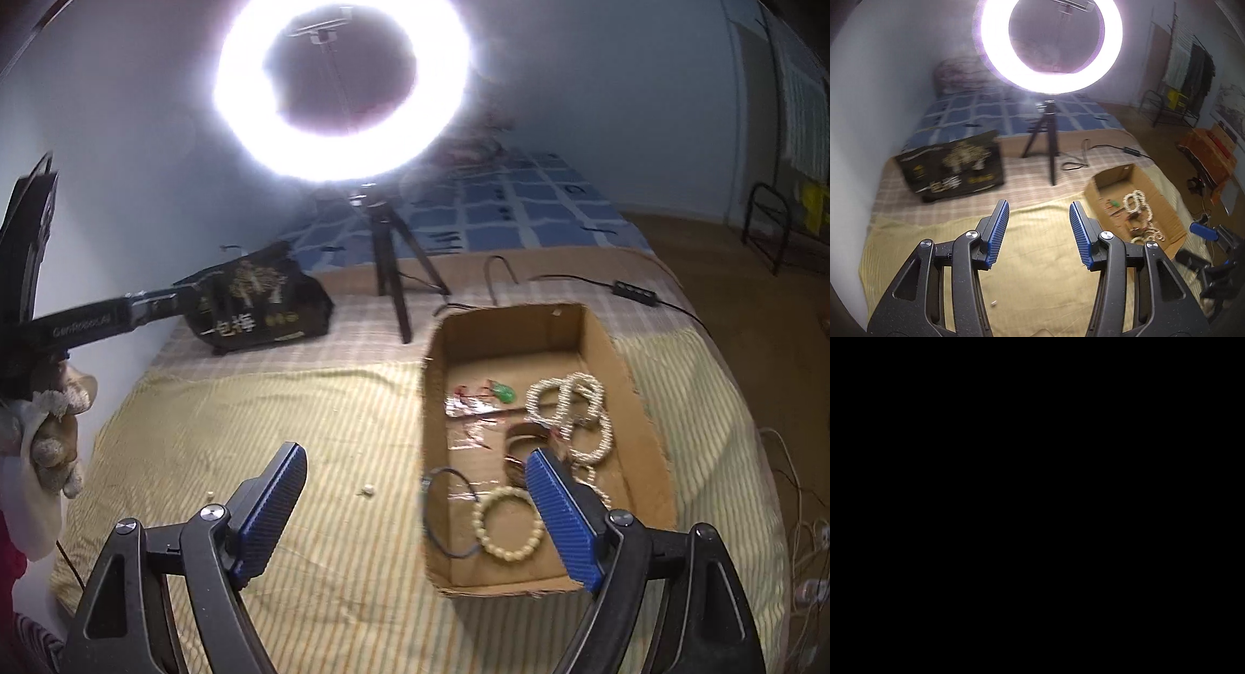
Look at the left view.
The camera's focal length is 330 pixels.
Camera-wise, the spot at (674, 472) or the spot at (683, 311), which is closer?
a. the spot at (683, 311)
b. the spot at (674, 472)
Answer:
b
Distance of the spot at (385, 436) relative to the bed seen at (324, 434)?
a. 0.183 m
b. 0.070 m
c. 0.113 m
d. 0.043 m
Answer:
b
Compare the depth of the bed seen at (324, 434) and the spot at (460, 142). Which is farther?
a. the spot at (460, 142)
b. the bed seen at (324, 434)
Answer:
a
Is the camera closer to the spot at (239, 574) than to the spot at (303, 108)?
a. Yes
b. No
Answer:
a
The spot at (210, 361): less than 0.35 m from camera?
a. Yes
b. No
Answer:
b
